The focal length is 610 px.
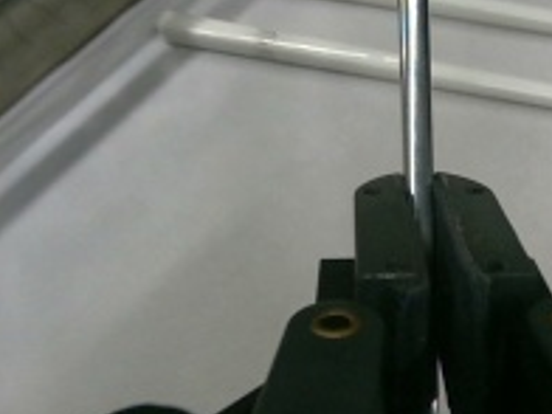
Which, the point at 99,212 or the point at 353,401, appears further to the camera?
the point at 99,212

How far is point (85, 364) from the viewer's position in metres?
0.152

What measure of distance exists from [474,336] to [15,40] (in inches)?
5.36

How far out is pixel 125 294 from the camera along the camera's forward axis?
0.157 m

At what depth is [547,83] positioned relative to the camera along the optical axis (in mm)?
165

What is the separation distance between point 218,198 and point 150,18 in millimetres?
61

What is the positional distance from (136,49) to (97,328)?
7.9 cm

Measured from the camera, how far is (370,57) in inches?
6.69

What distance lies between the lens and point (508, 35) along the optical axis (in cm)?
17.1

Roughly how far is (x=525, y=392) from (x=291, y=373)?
0.028 m

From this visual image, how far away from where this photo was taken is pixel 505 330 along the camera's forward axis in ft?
0.234

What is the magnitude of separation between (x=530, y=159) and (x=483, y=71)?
2.9 cm

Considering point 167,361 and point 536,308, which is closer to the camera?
point 536,308

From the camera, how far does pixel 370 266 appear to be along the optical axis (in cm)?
7.6

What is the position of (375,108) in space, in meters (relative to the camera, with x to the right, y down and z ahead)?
(0.028, -0.028, 0.168)

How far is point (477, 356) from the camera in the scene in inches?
2.86

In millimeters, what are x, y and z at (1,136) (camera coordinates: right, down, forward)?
(-72, -19, 174)

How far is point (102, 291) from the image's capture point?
0.157m

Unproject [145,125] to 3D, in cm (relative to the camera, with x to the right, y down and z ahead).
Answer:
(-3.5, -2.2, 17.2)

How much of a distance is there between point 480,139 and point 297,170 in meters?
0.051

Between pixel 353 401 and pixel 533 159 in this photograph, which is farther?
pixel 533 159
